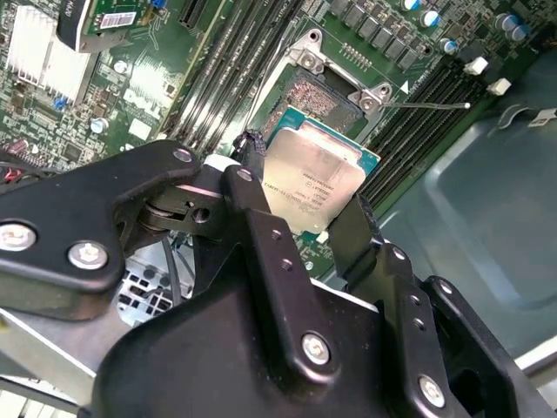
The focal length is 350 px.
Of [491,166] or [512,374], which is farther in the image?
[491,166]

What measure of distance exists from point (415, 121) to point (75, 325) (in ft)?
0.74

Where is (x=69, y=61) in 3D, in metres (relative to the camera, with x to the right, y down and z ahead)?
(-0.130, -0.091, 0.213)

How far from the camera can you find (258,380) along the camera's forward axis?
2.38 inches

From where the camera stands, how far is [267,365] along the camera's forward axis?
6.4 cm

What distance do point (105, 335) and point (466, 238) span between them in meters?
0.19

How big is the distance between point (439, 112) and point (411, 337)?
7.36 inches

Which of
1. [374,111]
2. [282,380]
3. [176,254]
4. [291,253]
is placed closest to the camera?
[282,380]

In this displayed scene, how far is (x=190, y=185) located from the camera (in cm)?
10.4

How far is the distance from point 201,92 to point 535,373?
0.725 ft

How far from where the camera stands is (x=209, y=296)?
2.85 inches

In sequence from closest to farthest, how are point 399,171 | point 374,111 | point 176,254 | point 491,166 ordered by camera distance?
point 491,166, point 374,111, point 399,171, point 176,254

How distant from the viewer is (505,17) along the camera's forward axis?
192 millimetres

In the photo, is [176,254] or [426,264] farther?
[176,254]

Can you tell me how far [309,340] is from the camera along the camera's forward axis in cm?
6.4

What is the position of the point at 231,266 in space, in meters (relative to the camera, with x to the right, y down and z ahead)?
(-0.012, 0.016, 0.089)

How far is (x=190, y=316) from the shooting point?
65 millimetres

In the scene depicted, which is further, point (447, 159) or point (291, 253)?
point (447, 159)

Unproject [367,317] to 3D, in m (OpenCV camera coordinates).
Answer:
(0.024, 0.029, 0.090)

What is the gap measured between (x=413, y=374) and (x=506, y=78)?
0.714 feet

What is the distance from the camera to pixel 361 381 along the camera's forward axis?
71mm

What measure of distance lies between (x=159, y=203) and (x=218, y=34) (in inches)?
5.63

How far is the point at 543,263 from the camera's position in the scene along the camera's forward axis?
0.483 ft
